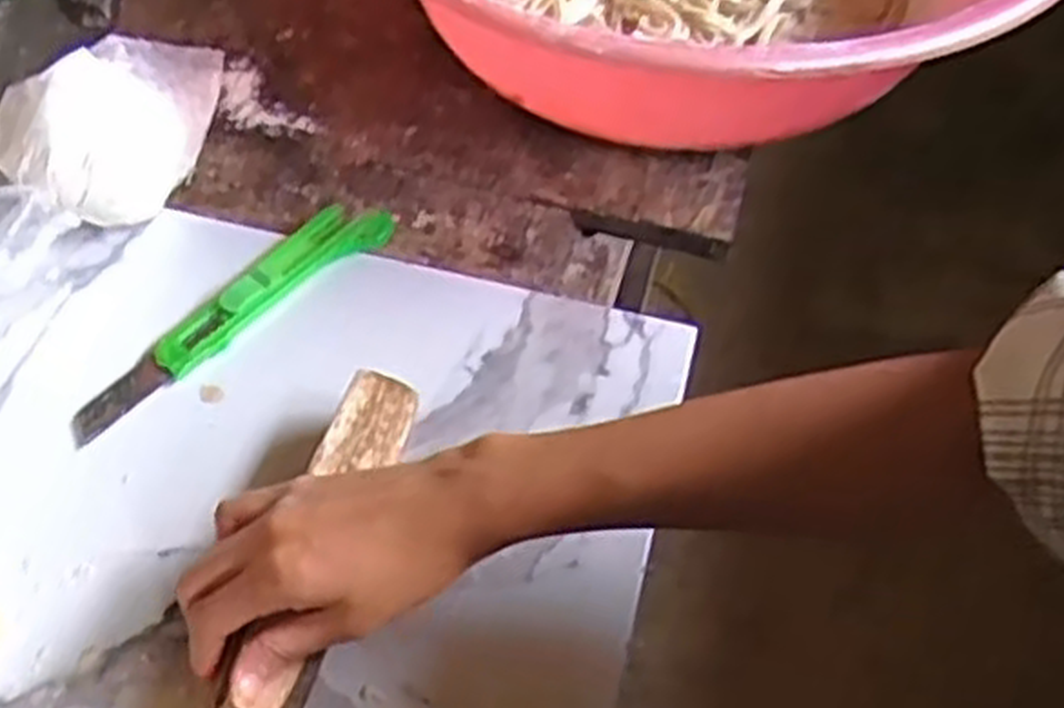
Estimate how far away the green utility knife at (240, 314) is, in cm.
55.1
